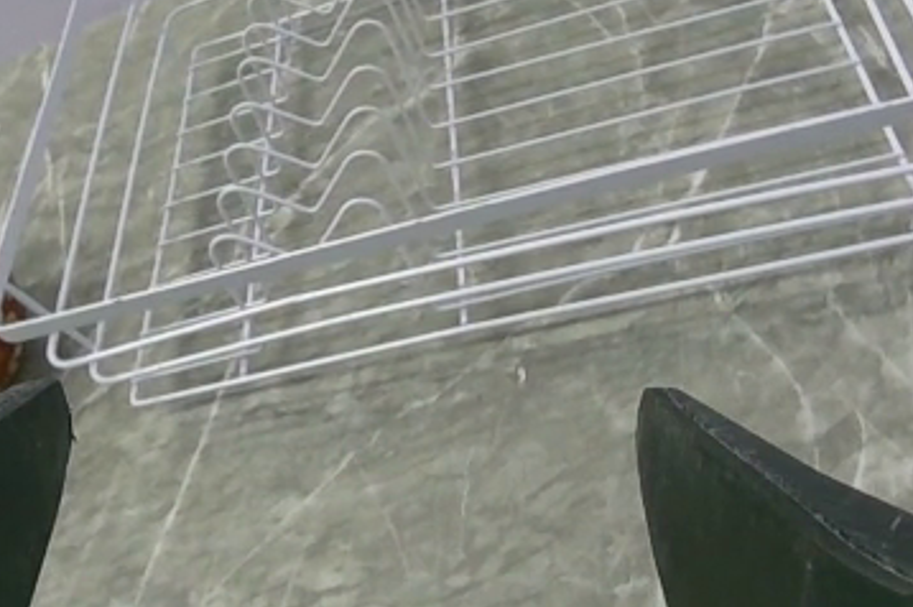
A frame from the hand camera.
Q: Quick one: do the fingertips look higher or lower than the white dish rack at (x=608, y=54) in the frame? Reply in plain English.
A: In the frame, the fingertips appear lower than the white dish rack at (x=608, y=54).
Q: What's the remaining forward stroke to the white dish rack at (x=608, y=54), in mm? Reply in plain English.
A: Counting only the direction the gripper points, the white dish rack at (x=608, y=54) is ahead of the jaw tips by 363mm.
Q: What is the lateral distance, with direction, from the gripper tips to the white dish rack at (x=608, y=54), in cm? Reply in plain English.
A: The left/right displacement of the white dish rack at (x=608, y=54) relative to the tool tip is 12.5cm to the right.
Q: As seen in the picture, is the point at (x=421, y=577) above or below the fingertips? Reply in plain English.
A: In the picture, the point at (x=421, y=577) is below the fingertips.
